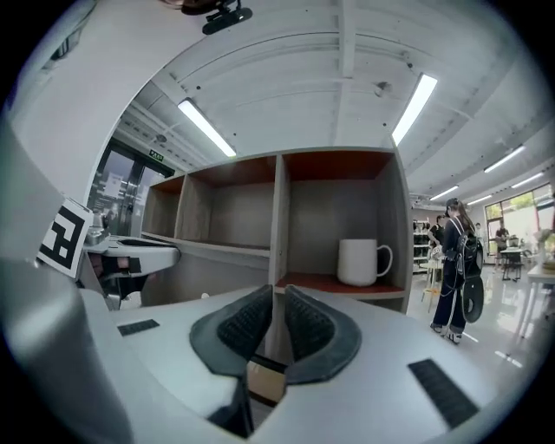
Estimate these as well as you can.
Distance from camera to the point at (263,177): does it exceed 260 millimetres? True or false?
True

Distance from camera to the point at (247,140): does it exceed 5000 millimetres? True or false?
False

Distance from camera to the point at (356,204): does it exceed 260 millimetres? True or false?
True

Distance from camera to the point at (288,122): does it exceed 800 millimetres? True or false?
True

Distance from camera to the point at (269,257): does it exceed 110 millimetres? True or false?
True

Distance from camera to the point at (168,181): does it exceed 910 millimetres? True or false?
False

